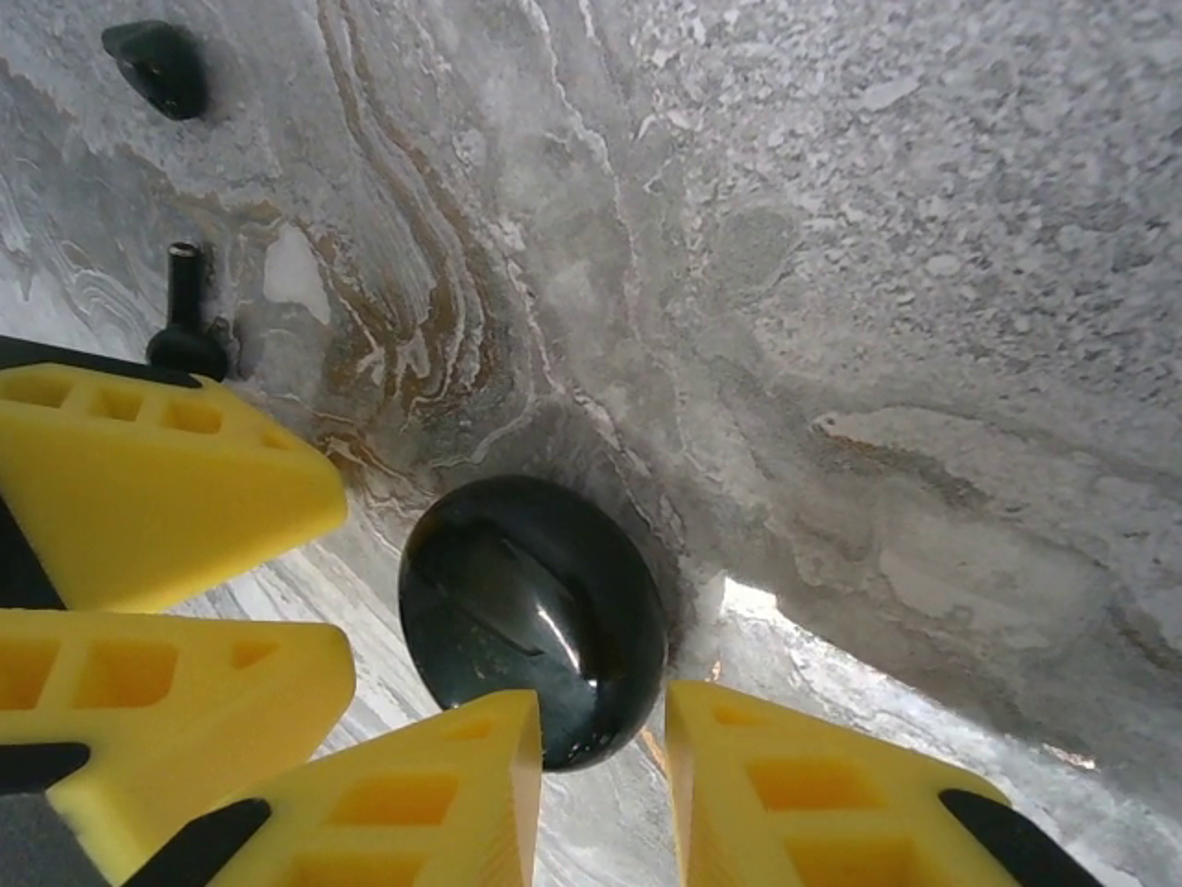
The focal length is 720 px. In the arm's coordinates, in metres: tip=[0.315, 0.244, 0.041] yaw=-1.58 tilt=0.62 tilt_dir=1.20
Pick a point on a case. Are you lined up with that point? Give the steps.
Case: at (530, 618)
Where the gripper would land if it went straight down: (644, 677)
Gap right in the image ≈ -0.015 m
Gap up in the image ≈ 0.008 m
Image right, in the arm's axes = (cos(yaw), sin(yaw)) = (cos(-1.58), sin(-1.58)) = (-0.009, -1.000)
Image up, in the arm's axes = (-sin(yaw), cos(yaw)) = (1.000, -0.009)
Move = gap right * image right + gap up * image up = -0.015 * (-0.009, -1.000) + 0.008 * (1.000, -0.009) = (0.008, 0.015) m
New position = tip + move = (0.315, 0.244) + (0.008, 0.015) = (0.323, 0.259) m
Length of the move = sqrt(0.008^2 + 0.015^2) = 0.017 m
Lined up (within 0.02 m)? 0.017 < 0.02, so yes
